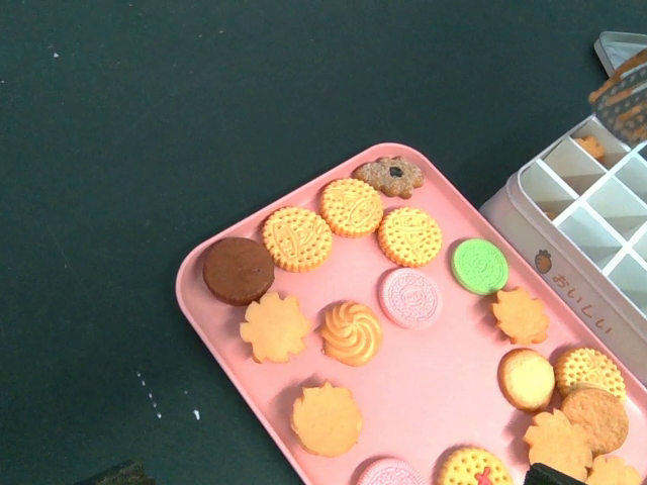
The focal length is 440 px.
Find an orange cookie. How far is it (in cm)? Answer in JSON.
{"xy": [327, 414], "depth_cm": 24.8}
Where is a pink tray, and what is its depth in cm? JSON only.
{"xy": [434, 406], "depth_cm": 27.8}
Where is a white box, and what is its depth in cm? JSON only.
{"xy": [630, 226], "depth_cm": 33.4}
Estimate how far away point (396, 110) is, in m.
0.390
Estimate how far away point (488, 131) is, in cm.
40.2
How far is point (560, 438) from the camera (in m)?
0.269
